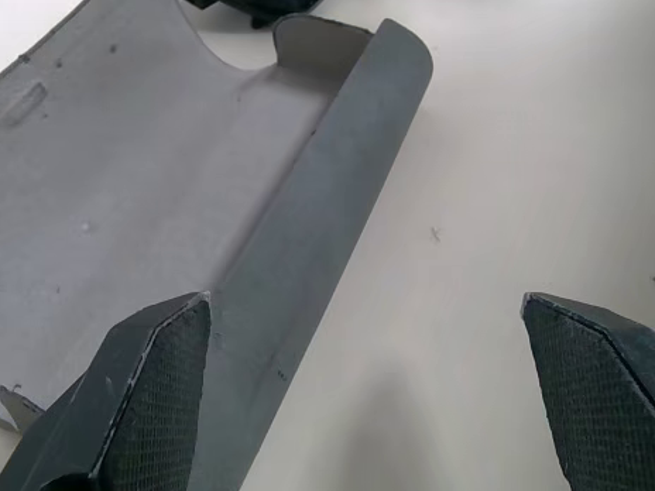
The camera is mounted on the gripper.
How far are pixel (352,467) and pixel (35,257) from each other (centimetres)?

11.1 centimetres.

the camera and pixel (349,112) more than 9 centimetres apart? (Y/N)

Y.

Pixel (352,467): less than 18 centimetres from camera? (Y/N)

Y.

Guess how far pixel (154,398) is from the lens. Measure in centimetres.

7.2 centimetres.

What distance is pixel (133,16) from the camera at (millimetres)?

187 millimetres.

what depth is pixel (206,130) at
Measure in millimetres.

202 millimetres.

